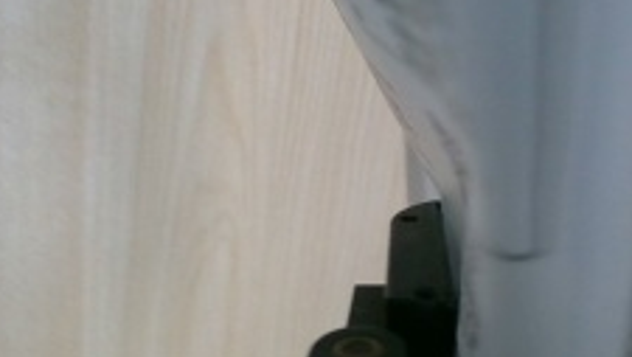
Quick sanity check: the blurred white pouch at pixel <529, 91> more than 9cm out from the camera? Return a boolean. false
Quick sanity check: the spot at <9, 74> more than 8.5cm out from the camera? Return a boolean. true
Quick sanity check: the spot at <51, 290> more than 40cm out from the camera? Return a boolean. false
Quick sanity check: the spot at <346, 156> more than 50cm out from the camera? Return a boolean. false
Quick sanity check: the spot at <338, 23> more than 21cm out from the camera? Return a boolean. true
